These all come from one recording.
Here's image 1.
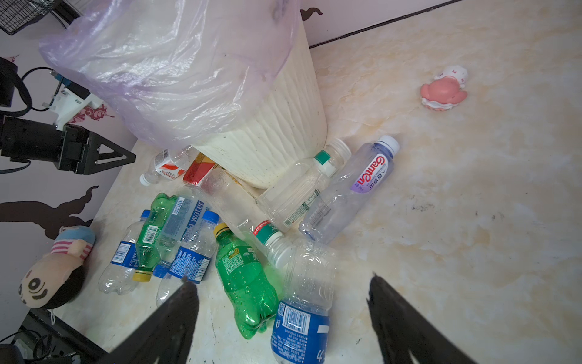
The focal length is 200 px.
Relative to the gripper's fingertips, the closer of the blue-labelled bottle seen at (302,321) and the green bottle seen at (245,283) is the blue-labelled bottle.
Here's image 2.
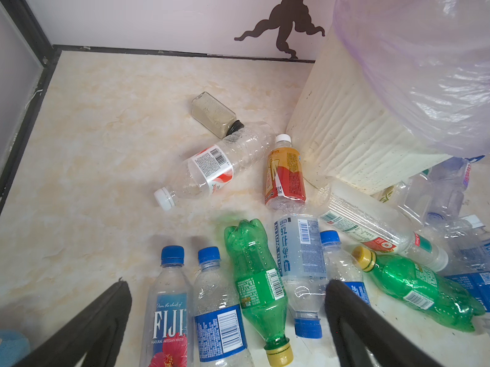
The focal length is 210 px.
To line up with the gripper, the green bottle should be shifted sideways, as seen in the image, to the left.
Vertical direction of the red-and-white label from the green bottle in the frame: up
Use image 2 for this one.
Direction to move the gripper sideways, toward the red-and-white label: left.
